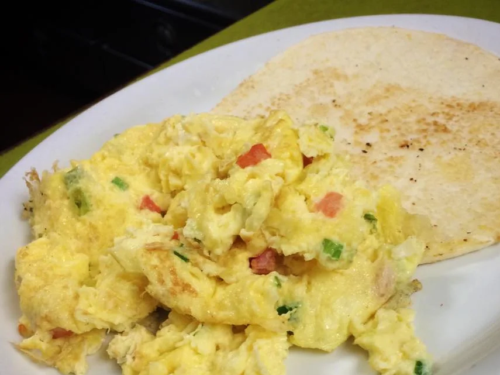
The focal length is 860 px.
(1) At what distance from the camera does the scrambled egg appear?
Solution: around 332 millimeters
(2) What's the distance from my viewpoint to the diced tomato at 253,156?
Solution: around 342 millimeters
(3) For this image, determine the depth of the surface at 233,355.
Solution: around 320 millimeters
